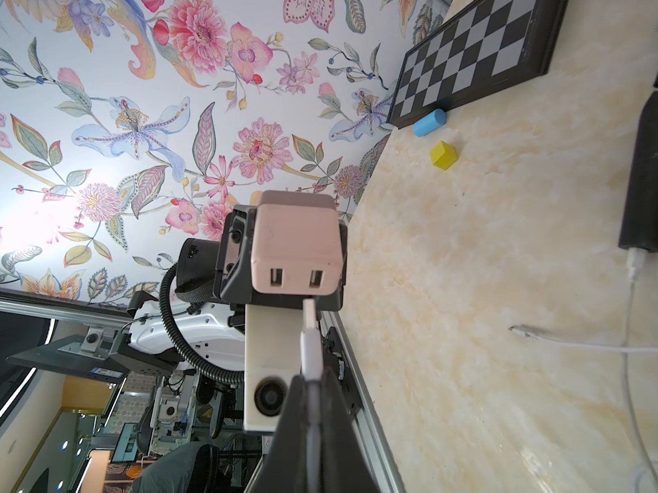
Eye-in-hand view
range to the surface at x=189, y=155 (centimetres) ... 65.7
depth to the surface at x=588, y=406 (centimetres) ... 26.9
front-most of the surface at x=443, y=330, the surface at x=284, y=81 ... surface at x=443, y=330
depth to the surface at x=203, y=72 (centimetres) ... 58.7
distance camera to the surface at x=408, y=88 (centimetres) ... 59.6
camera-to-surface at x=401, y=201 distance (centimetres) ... 58.8
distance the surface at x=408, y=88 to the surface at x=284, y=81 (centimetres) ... 28.4
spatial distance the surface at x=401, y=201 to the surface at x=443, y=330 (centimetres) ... 26.4
